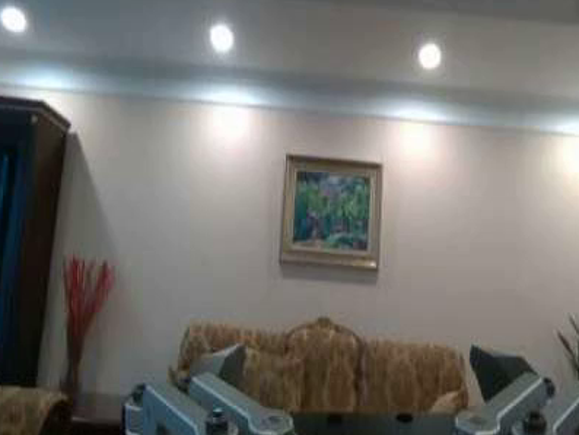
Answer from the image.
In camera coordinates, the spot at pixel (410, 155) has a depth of 3868 mm.
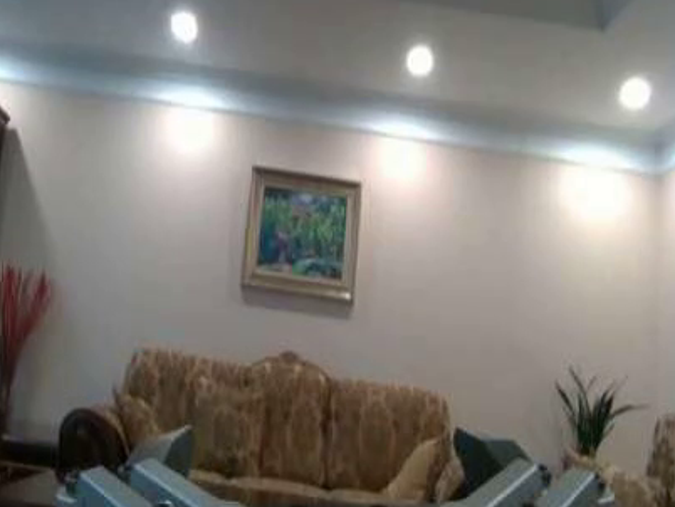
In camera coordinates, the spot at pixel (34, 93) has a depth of 3868 mm.
